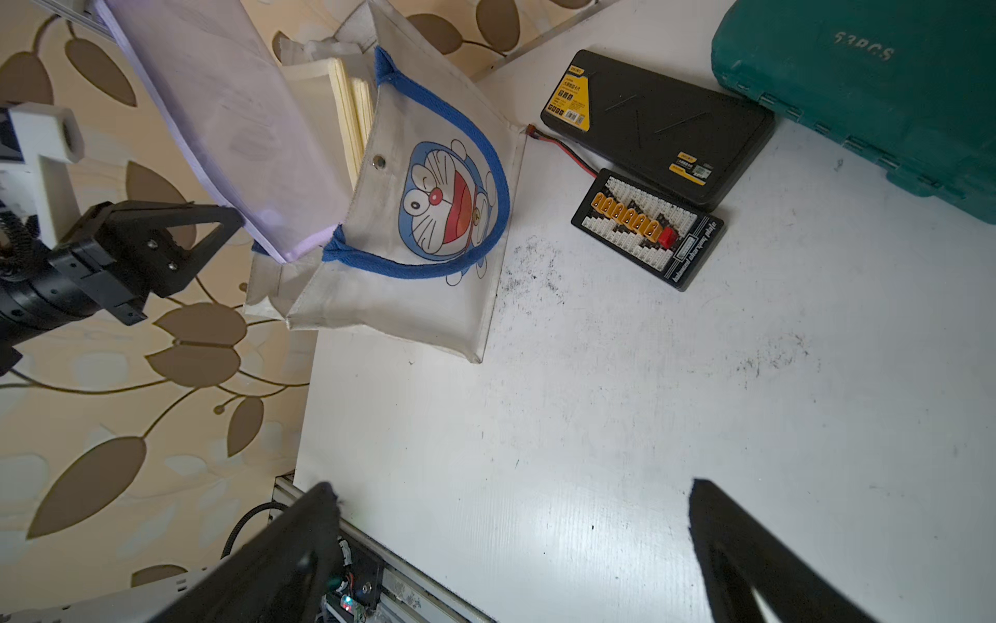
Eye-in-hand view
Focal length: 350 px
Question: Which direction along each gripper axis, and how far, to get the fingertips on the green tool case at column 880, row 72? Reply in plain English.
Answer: 24.6 centimeters to the right, 11.4 centimeters up and 21.0 centimeters forward, gripper frame.

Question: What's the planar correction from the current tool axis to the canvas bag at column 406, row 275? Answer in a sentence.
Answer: Move the gripper 9.9 centimeters to the left and 3.9 centimeters down.

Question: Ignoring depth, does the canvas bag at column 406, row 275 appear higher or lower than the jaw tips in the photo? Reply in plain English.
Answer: The canvas bag at column 406, row 275 is higher in the photo.

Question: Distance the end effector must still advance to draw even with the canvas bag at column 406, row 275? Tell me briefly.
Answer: 25.0 centimeters.

